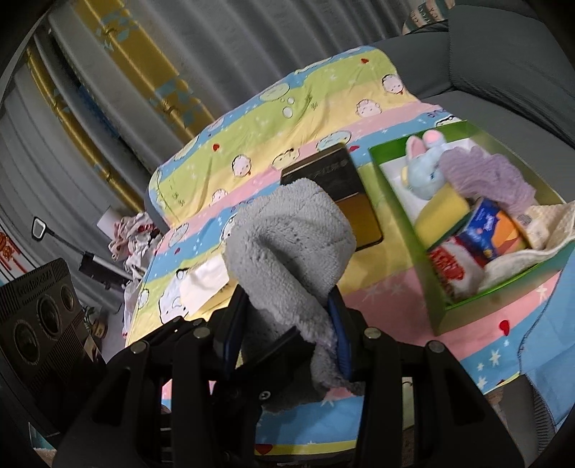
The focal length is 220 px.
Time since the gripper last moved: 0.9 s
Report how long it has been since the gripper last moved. The gripper last moved 0.9 s ago.
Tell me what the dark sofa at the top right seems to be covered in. Dark grey woven fabric
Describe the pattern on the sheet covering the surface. It has wavy pastel bands of yellow, pink and blue with small cartoon characters and stars.
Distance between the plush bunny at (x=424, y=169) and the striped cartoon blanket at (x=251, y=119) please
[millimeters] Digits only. 553
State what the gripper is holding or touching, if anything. The gripper is holding a crumpled grey cloth.
